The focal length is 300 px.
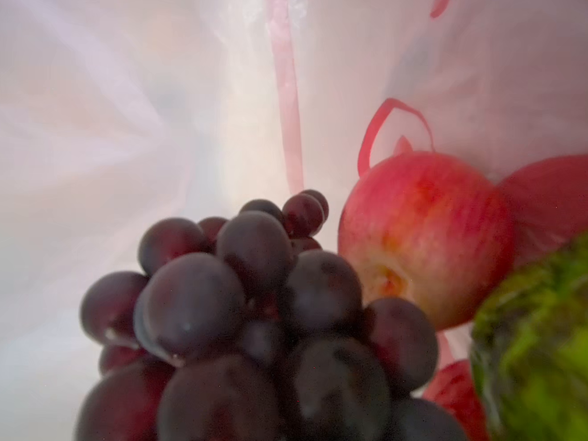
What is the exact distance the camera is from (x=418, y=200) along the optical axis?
0.090 metres

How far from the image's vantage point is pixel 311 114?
0.649 feet

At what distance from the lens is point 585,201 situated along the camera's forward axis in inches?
3.34

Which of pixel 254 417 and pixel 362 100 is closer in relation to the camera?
pixel 254 417

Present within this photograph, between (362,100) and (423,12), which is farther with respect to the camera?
(362,100)

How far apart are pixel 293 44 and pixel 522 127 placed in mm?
141

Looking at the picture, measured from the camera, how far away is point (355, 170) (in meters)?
0.174

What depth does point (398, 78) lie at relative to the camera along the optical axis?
0.130 m

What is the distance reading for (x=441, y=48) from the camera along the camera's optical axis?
0.364ft

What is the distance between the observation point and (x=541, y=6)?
8.3 centimetres

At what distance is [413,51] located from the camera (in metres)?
0.121

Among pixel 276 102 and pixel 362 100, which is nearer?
pixel 362 100

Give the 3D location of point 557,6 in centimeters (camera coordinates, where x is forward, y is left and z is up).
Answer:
(8.0, -7.1, 5.3)

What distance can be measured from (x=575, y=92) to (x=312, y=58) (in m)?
0.129

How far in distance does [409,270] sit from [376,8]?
0.349 ft

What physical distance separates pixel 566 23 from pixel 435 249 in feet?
0.214

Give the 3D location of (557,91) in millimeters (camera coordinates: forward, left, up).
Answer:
(85, -76, 35)
